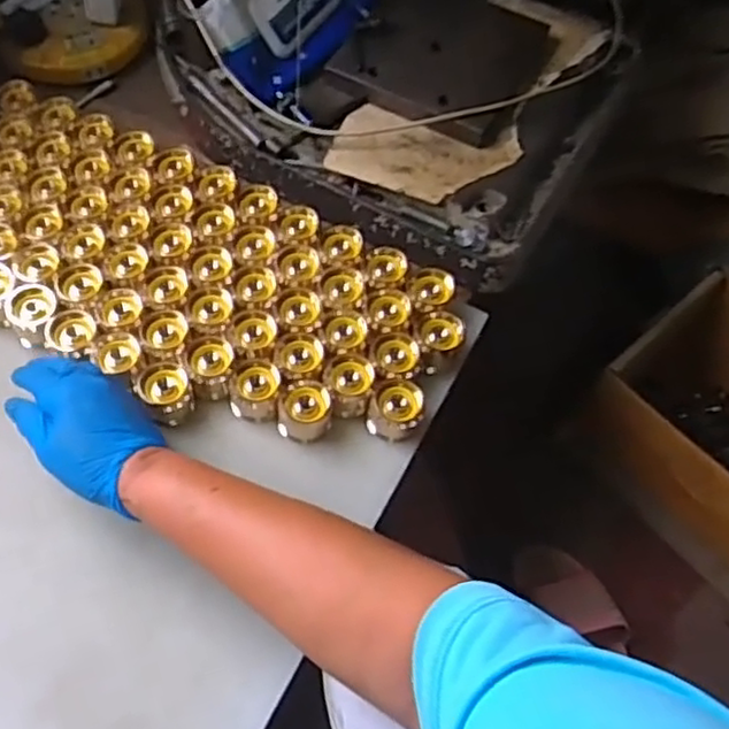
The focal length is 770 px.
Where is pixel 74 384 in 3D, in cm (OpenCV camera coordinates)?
(-20.2, 1.4, 51.2)

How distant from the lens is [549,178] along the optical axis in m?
0.745

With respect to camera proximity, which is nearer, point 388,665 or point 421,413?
point 388,665

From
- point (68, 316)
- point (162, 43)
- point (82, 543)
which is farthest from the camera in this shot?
point (162, 43)

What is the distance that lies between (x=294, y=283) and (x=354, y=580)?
30.4cm

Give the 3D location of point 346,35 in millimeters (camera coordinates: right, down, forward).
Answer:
(-21, -304, 743)

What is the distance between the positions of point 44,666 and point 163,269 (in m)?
0.321

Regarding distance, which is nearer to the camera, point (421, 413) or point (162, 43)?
point (421, 413)

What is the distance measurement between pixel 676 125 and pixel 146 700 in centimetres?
93.6

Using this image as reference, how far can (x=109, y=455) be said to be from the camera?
49.1 centimetres

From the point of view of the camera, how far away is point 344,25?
74.5 cm

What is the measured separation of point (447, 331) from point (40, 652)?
0.388 m

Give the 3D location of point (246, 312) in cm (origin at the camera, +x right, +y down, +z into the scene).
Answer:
(-9.8, -4.1, 61.7)

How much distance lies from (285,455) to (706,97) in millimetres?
748

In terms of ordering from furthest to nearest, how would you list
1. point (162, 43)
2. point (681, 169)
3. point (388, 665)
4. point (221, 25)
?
point (681, 169), point (162, 43), point (221, 25), point (388, 665)

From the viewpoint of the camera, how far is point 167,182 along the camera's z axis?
681mm

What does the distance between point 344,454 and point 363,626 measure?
220mm

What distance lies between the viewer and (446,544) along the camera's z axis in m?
0.982

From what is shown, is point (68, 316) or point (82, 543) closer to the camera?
point (82, 543)

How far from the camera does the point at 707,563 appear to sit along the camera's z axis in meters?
0.969

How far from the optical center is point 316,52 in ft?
2.420

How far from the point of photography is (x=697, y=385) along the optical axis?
1135 mm

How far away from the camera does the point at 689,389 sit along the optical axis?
3.588 ft
